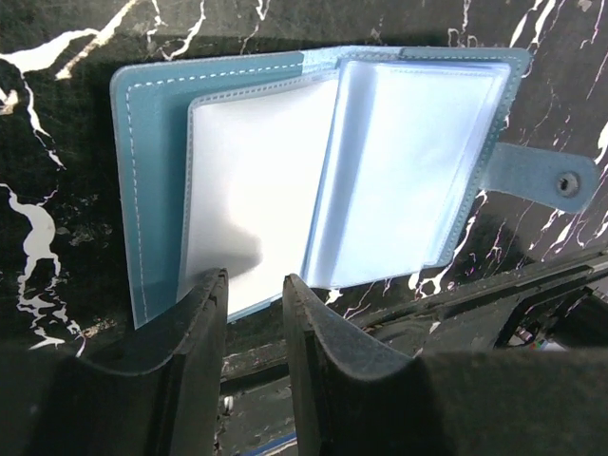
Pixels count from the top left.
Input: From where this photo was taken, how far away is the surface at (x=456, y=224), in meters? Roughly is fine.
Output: 0.20 meters
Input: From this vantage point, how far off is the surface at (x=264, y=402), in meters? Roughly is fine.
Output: 0.24 meters
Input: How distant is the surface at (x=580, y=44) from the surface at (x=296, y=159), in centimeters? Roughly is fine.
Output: 17 centimeters
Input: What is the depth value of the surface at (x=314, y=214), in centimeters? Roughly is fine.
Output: 17 centimeters
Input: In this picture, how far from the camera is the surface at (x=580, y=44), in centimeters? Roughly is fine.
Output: 22 centimeters
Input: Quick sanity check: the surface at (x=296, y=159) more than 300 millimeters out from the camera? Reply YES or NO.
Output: NO
